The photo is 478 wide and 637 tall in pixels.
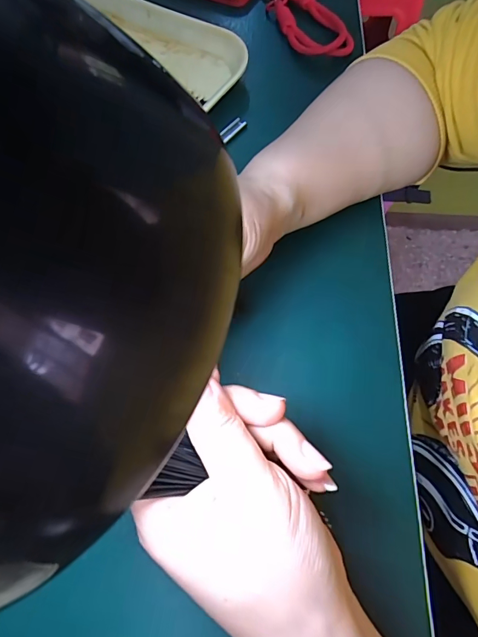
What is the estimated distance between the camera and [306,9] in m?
0.35

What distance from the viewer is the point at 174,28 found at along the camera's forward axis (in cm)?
33.6

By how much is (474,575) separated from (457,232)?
1.09 meters

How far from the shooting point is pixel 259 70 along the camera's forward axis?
13.21 inches

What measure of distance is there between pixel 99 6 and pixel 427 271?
1.04 m

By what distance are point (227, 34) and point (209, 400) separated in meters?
0.33

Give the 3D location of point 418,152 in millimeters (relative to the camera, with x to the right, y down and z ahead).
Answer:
(115, -110, 248)

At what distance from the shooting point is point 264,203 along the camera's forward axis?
0.18 metres

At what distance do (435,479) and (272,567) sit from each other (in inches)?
8.07

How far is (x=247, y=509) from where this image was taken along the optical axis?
5.97 inches

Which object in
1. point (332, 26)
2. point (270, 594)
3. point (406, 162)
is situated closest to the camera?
point (270, 594)

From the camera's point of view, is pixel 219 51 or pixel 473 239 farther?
pixel 473 239

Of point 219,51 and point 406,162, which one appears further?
point 219,51

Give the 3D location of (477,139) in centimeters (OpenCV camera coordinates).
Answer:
(15.5, -12.0, 25.3)

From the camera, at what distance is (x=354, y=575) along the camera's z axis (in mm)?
218

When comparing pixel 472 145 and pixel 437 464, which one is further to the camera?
pixel 437 464

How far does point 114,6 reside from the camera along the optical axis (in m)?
0.35

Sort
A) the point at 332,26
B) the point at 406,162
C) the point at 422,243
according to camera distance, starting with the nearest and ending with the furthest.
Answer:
1. the point at 406,162
2. the point at 332,26
3. the point at 422,243

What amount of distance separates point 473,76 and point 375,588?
27.9 cm

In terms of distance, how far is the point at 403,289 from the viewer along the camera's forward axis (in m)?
1.12

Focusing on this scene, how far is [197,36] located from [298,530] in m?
0.39

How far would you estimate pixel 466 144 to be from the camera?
260 mm

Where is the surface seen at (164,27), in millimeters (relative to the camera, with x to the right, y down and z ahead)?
(-75, -293, 340)
